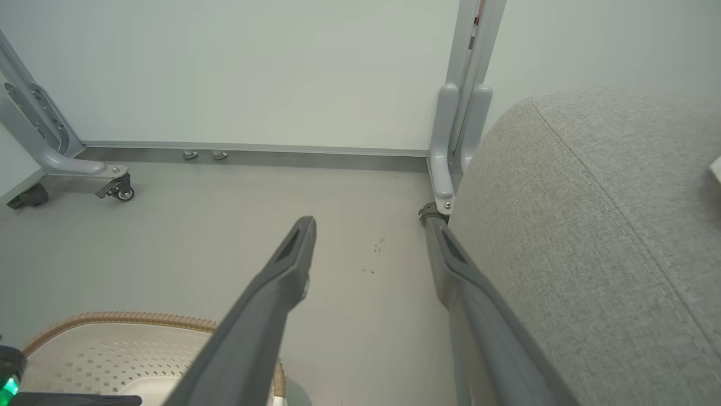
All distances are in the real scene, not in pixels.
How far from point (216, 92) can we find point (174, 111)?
5.09 inches

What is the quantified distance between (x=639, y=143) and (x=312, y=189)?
1.893 feet

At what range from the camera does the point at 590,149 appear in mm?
205

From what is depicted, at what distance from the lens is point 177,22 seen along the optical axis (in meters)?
0.514

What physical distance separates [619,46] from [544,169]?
1.569 ft

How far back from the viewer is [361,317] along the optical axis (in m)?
0.445

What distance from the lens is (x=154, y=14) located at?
505 mm

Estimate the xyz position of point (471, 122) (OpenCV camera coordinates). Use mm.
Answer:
(237, -171, 584)

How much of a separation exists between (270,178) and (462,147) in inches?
18.54

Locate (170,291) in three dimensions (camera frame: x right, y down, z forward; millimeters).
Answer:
(-335, 157, 483)

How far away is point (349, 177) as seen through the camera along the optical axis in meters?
0.705

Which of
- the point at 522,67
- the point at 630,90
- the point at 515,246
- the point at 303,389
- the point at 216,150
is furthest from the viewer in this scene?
the point at 216,150

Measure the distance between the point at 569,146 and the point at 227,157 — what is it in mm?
788

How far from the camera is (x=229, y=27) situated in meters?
0.515

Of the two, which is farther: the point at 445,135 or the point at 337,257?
the point at 445,135

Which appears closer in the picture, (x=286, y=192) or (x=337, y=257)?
(x=337, y=257)

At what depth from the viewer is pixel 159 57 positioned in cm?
55.8

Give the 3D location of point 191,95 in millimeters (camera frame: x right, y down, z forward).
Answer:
(-378, -242, 612)

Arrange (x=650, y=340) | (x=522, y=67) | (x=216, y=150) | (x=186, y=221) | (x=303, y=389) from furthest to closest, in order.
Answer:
(x=216, y=150) → (x=186, y=221) → (x=522, y=67) → (x=303, y=389) → (x=650, y=340)

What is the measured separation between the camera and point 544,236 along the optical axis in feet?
0.648

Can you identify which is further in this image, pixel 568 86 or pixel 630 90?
pixel 568 86

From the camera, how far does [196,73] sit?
578 mm

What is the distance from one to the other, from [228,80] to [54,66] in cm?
40.9
